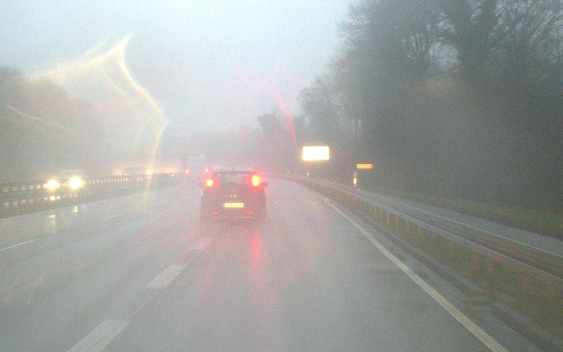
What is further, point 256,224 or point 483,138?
point 483,138

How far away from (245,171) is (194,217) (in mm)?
1672

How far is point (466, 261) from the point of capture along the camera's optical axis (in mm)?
16315

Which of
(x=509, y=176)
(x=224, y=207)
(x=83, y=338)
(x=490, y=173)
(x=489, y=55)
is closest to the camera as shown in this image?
(x=83, y=338)

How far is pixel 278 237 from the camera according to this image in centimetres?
2621

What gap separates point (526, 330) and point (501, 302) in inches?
81.8

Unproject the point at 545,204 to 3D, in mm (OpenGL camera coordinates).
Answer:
(8924, -979, -36511)

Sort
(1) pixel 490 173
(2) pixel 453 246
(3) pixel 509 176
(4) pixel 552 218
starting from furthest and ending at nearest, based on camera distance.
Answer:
(1) pixel 490 173
(3) pixel 509 176
(4) pixel 552 218
(2) pixel 453 246

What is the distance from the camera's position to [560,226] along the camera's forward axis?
27738 millimetres

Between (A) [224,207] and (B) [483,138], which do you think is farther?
(B) [483,138]

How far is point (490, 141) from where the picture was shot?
5025cm

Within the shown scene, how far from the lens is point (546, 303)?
36.7ft

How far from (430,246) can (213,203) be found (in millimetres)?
8148

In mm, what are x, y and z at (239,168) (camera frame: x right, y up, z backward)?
(-1011, 189, -26181)

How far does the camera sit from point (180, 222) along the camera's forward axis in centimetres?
2603

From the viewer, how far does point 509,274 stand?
1440cm

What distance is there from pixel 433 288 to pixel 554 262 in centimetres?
248

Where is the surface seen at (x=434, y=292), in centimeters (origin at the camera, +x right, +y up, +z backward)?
(192, -146, -1356)

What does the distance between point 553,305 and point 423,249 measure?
8462 millimetres

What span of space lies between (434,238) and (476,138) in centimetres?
2968

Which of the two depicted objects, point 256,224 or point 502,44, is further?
point 502,44

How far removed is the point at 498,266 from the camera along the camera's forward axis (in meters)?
13.1

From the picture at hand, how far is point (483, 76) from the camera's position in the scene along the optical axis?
209 ft
